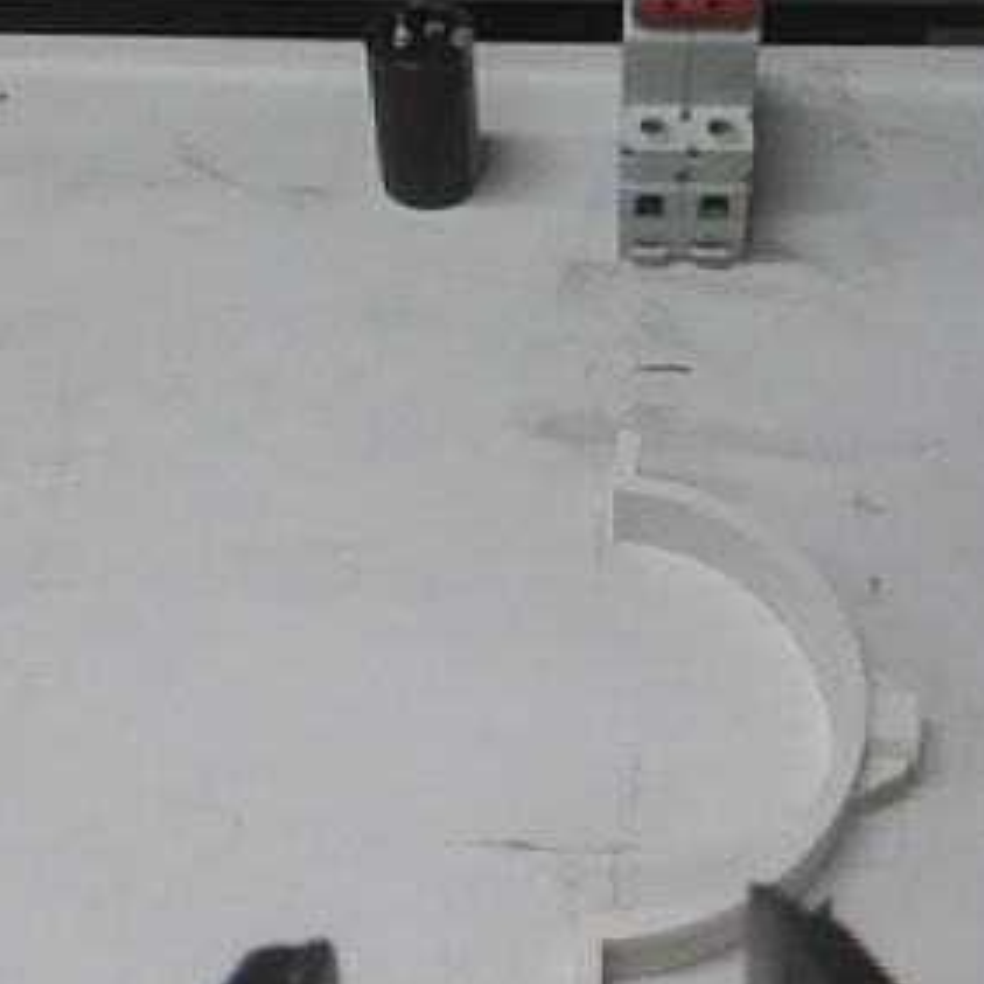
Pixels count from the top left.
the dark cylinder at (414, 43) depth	463mm
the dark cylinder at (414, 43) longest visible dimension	57mm
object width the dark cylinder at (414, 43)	28mm
